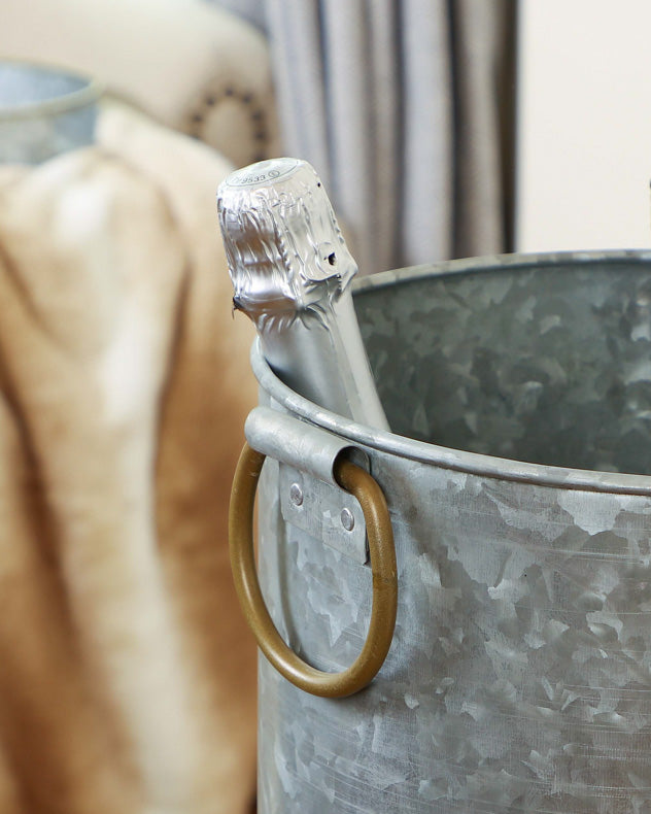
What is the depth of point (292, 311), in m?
0.79
